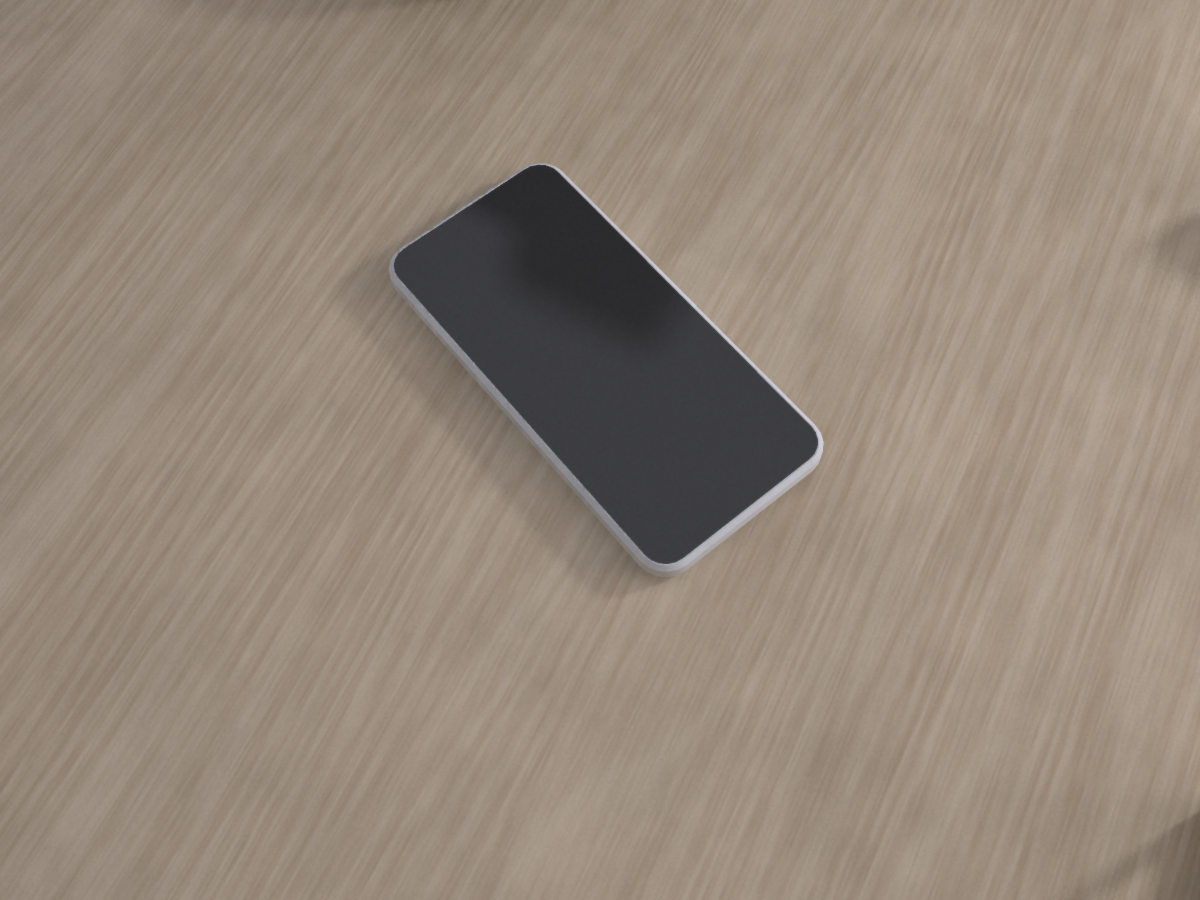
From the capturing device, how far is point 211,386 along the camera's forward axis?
1.521 ft

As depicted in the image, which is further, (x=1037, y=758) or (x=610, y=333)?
(x=610, y=333)

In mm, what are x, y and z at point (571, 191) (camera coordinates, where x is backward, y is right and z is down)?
(-486, -10, -94)

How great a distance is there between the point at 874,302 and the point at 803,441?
0.066 meters

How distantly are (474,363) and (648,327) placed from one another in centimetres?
6.1

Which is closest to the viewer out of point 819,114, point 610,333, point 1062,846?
point 1062,846

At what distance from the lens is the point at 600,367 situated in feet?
1.490

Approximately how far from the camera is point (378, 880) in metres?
0.391

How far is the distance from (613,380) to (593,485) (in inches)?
1.55

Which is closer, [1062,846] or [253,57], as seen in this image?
[1062,846]

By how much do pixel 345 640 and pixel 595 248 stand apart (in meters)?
0.162

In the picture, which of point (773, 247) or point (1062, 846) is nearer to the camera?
point (1062, 846)

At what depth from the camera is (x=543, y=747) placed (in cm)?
40.7

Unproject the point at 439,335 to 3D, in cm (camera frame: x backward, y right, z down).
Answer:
(-46.4, -5.6, -4.0)

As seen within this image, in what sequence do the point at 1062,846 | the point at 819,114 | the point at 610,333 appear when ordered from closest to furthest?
the point at 1062,846
the point at 610,333
the point at 819,114

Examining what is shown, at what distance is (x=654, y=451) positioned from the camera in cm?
44.0

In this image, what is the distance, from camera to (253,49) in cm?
52.9

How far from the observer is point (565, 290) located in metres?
0.468

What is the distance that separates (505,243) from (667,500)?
115 millimetres

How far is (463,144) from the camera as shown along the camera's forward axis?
507mm

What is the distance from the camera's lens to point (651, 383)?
1.480ft

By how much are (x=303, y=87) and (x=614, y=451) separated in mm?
202

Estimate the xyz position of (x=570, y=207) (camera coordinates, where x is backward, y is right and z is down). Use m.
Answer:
(-0.483, -0.011, -0.087)
